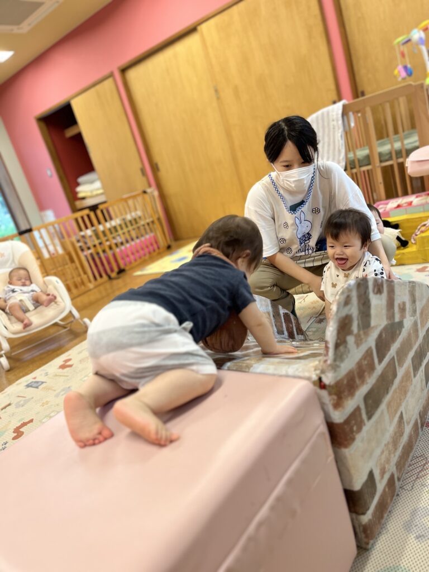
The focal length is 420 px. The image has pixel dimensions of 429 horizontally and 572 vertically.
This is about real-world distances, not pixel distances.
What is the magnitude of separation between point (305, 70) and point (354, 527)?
378cm

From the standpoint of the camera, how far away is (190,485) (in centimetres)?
62

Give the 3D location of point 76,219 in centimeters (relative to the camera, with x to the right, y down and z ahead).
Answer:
(-164, -79, 494)

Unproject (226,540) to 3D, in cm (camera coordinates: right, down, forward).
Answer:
(2, 36, 59)

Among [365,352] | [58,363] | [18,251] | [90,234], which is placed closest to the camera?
[365,352]

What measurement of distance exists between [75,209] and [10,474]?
610 centimetres

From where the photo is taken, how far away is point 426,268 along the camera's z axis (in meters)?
2.24

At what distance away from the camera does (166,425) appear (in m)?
0.79

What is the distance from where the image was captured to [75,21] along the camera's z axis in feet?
16.0

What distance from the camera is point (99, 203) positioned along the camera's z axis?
20.7 feet

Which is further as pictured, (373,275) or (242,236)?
(373,275)

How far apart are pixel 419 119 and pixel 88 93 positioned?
13.7ft

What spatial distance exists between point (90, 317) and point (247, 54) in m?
2.87

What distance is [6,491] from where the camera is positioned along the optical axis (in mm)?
803

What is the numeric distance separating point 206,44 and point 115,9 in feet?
4.30

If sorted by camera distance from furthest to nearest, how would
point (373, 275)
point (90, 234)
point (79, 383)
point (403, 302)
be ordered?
point (90, 234)
point (79, 383)
point (373, 275)
point (403, 302)

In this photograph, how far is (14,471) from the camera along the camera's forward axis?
0.86 metres

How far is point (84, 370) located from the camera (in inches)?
91.8

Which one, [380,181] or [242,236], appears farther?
[380,181]

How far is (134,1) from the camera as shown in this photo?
4516 millimetres

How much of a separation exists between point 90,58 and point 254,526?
225 inches

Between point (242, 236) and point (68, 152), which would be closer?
point (242, 236)

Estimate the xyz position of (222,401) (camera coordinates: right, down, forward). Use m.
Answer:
(0.02, 0.23, 0.81)
